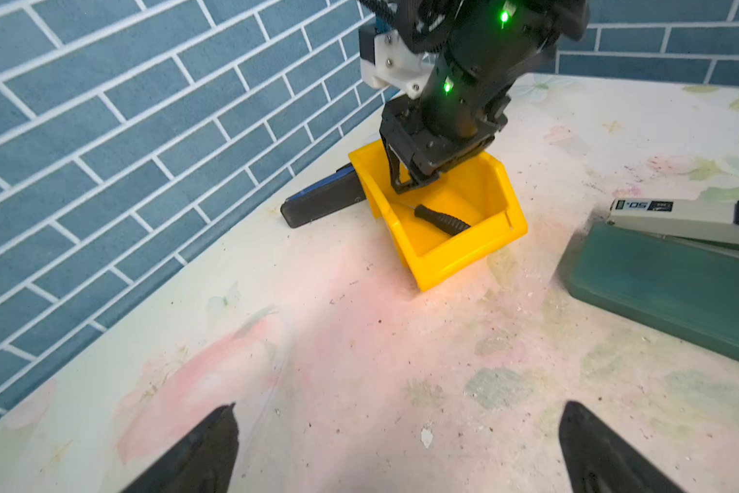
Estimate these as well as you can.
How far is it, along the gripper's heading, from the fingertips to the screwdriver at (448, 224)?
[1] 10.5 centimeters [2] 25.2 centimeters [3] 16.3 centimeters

2

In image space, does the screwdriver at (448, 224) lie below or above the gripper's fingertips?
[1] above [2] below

1

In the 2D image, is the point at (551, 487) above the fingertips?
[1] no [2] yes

1

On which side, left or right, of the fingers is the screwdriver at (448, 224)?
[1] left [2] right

2

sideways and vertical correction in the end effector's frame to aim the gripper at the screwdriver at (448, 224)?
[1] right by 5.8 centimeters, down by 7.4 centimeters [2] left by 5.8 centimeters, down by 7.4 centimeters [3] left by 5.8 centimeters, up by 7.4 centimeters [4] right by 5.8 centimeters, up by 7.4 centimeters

1

